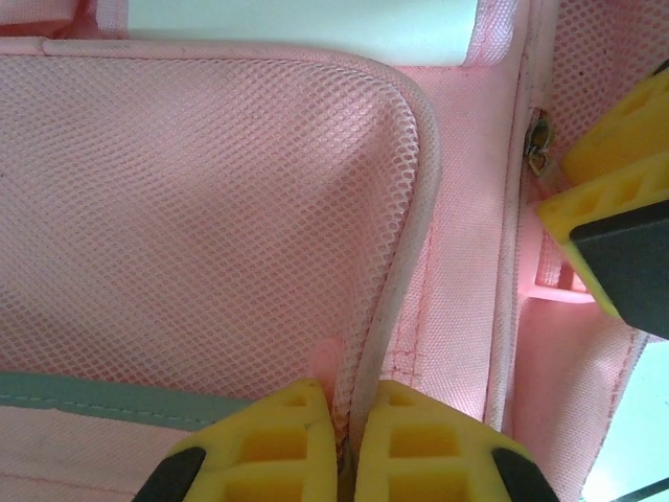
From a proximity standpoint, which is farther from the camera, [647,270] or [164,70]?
[164,70]

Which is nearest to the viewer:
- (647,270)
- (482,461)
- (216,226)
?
(482,461)

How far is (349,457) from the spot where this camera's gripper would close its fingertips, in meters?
0.015

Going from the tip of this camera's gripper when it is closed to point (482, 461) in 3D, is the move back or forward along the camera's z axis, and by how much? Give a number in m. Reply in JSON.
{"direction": "back", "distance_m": 0.033}

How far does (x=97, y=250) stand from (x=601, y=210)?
4.99 inches

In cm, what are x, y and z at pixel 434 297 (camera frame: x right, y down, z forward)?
(3.1, 1.3, 12.5)

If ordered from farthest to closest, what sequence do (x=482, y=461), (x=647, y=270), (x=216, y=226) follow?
(x=216, y=226)
(x=647, y=270)
(x=482, y=461)

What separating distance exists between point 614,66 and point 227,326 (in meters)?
0.136

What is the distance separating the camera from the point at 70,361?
0.355ft

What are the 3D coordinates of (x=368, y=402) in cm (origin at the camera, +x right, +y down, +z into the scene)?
(0.7, 2.9, 8.1)

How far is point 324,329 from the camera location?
10.2 cm

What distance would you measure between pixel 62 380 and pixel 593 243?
5.33 inches

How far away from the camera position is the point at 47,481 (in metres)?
0.108

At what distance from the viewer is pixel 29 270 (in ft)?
0.364

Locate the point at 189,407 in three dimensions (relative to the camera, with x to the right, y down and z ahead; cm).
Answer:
(-3.6, 3.9, 10.3)

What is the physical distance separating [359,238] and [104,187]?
7.0 cm

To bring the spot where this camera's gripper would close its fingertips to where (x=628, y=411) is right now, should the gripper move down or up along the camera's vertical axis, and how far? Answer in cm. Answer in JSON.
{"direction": "down", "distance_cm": 3.1}

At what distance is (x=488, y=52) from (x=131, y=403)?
0.461 ft

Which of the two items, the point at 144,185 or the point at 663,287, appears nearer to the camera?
the point at 663,287

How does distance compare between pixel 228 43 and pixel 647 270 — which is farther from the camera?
pixel 228 43

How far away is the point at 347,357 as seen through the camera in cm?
8.6

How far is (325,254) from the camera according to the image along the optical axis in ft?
0.345

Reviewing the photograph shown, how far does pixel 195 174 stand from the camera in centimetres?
10.8

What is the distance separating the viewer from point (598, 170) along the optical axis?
11.3cm

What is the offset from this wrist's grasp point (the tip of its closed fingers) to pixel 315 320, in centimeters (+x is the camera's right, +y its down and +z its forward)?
(-0.6, -1.8, 0.9)

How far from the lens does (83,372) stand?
0.108m

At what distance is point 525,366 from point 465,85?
94mm
